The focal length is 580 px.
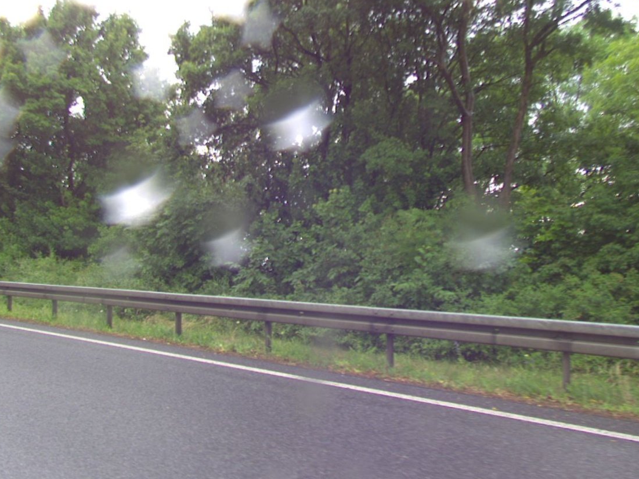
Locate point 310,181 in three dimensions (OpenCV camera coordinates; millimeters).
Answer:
(-197, -1161, 11948)

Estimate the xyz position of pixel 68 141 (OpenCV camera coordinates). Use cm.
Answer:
(-908, -346, 2028)

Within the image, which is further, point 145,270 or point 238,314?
point 145,270

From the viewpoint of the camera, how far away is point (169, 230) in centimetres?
1346

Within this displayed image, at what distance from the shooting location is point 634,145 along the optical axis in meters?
10.9

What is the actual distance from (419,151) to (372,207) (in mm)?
1300

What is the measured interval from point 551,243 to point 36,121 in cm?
1445

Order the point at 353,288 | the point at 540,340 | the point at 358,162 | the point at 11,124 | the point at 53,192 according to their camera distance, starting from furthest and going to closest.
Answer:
the point at 53,192, the point at 11,124, the point at 358,162, the point at 353,288, the point at 540,340

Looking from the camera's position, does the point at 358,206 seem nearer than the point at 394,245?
No

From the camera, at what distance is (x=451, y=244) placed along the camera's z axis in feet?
28.0

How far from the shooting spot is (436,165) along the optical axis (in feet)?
40.8

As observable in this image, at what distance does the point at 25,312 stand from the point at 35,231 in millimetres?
7508

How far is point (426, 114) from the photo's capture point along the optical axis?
544 inches

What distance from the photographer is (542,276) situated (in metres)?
9.08

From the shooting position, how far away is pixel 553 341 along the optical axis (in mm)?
5980

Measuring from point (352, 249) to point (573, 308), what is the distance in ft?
11.5

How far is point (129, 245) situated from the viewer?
1691 centimetres

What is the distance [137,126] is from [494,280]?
14895mm

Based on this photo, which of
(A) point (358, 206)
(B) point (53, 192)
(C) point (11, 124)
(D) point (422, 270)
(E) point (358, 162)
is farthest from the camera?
(B) point (53, 192)

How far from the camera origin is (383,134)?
11.5m

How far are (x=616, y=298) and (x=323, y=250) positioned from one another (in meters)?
5.55

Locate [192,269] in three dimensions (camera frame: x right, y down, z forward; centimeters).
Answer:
(-300, 70, 1348)

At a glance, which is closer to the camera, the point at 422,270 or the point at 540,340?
the point at 540,340
